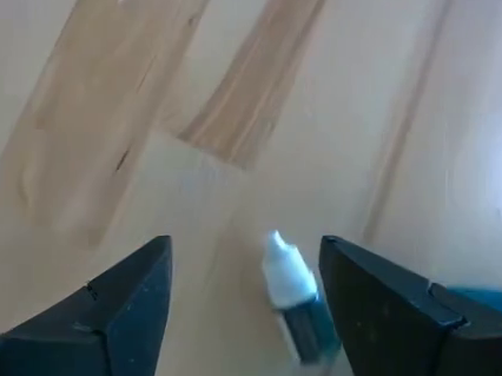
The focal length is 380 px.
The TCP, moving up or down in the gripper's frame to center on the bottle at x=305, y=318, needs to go 3.1cm down.
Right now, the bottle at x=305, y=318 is 3.9cm from the gripper tips.
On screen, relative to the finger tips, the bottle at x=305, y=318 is lower.
